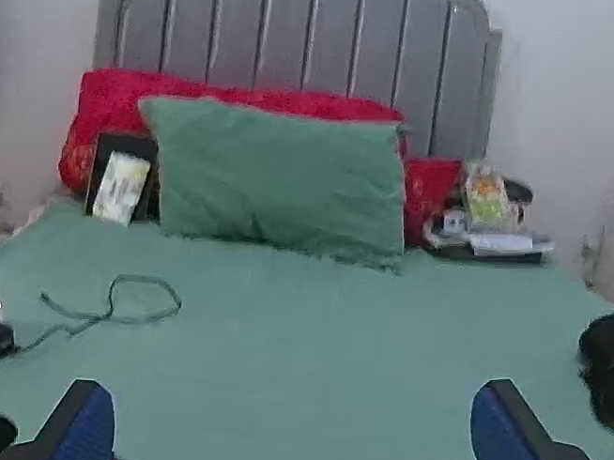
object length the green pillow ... 2 feet
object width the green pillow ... 1 foot
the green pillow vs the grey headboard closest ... The green pillow
